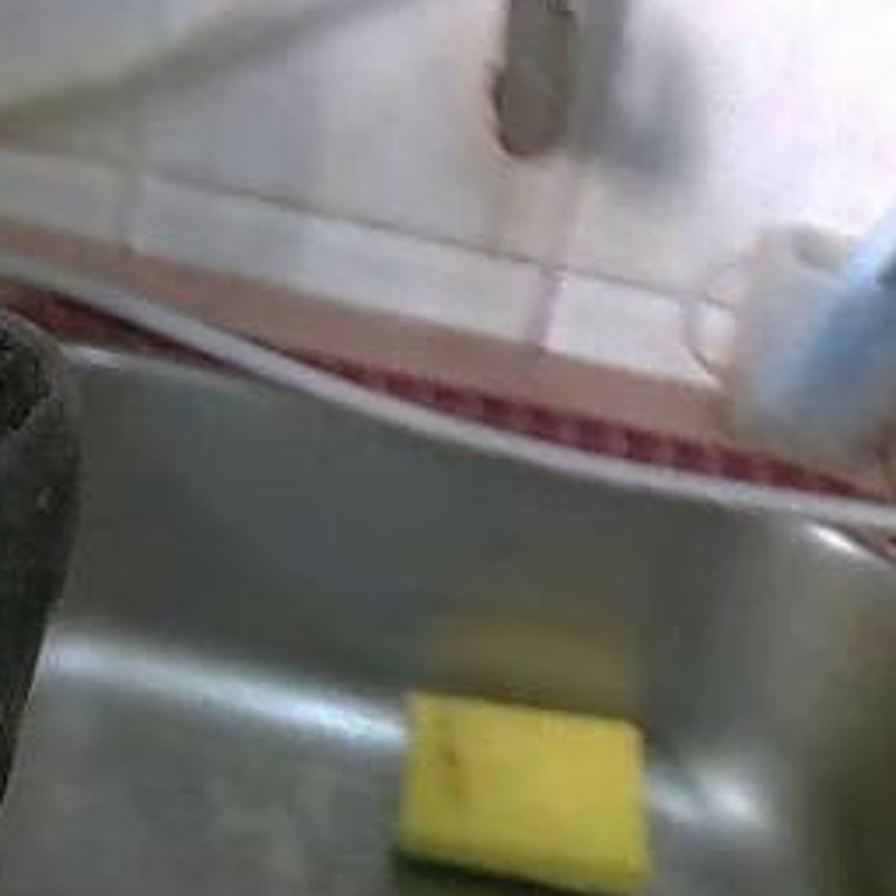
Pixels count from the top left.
Question: Can you estimate how wide the yellow sponge actually is?
Answer: Approximately 93 mm

Question: How far into the scene is the yellow sponge, counting from the camera?
Answer: Approximately 540 mm

